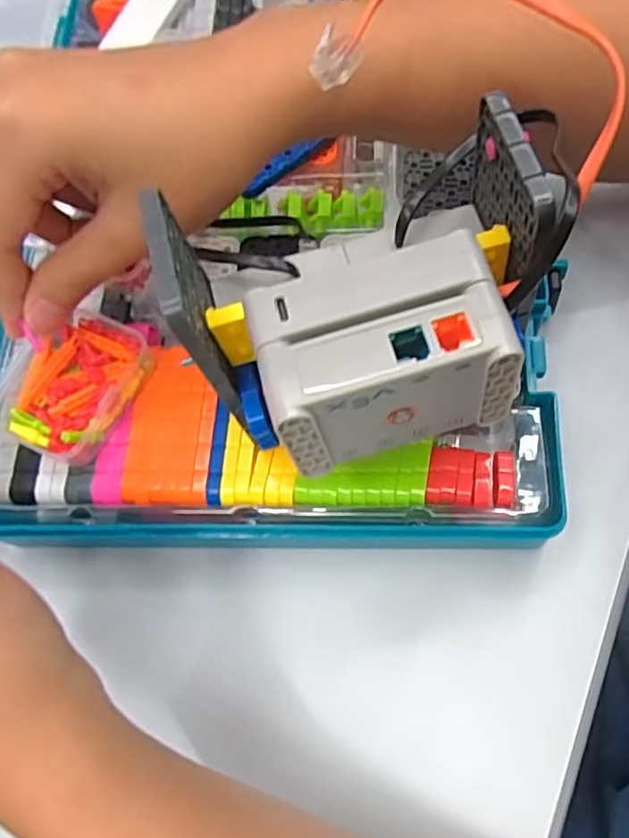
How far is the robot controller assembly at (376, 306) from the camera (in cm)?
19.5
